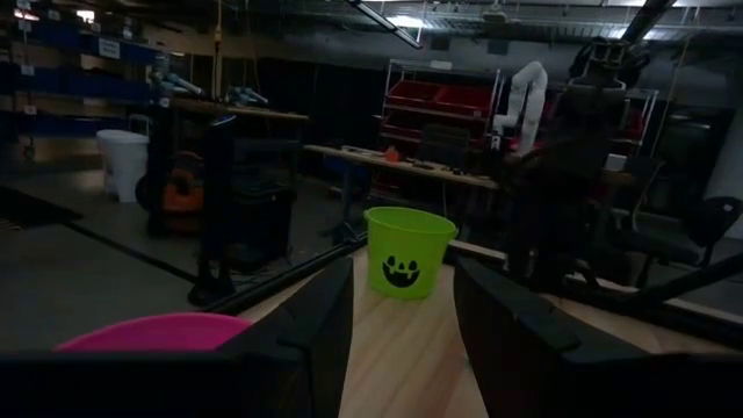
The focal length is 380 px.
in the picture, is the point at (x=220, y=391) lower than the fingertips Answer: Yes
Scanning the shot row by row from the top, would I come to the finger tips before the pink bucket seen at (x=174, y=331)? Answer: Yes
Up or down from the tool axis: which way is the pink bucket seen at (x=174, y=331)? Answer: Down
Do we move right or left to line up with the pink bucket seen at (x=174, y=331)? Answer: Left
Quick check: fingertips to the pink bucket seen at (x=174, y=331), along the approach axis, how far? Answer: 121 millimetres
